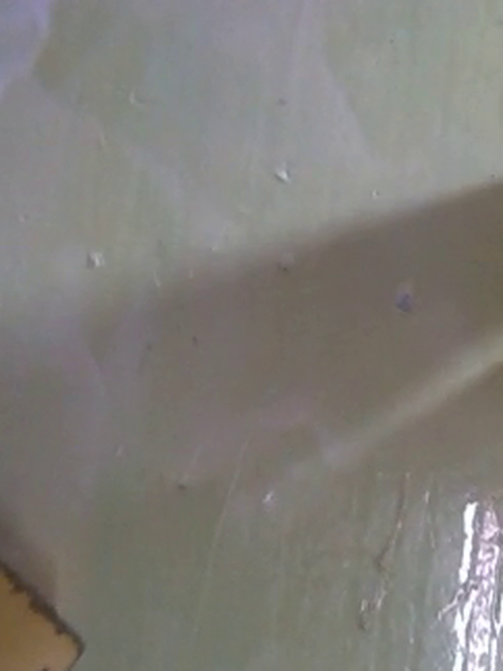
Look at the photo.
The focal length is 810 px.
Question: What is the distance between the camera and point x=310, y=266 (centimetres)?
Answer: 8.4 cm

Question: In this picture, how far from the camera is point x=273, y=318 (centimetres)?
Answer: 8.4 cm

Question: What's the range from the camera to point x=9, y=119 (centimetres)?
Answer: 7.9 cm

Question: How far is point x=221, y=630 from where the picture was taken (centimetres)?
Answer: 8.6 cm

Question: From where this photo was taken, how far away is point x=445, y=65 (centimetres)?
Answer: 8.4 cm

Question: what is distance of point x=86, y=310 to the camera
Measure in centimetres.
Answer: 8.2 cm

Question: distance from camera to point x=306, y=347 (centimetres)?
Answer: 8.5 cm

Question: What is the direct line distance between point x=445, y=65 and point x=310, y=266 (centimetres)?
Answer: 2.7 cm

